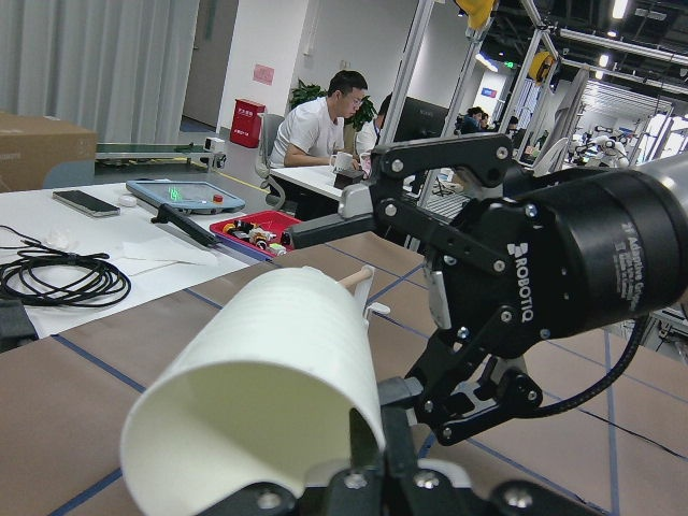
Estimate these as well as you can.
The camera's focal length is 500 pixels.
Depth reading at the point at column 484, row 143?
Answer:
22.0 cm
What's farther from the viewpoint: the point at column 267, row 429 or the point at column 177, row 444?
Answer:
the point at column 267, row 429
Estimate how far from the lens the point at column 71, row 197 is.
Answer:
126.8 cm
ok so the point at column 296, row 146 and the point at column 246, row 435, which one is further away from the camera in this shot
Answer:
the point at column 296, row 146
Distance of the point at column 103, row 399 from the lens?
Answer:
57.0 cm
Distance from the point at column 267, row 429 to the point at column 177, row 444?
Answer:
3.9 cm
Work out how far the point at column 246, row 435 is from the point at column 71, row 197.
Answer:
128.8 cm
